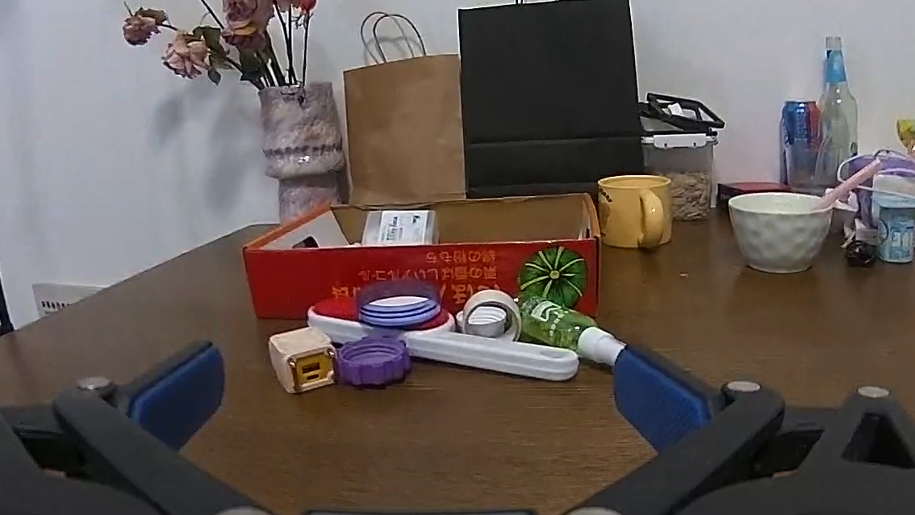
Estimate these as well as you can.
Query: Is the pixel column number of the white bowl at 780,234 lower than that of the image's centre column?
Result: No
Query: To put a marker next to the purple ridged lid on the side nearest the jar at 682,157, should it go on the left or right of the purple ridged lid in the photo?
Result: Right
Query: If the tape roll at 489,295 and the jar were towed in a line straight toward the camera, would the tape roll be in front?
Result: Yes
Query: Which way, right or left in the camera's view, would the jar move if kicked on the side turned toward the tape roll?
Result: Right
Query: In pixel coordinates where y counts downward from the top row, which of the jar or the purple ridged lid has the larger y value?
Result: The purple ridged lid
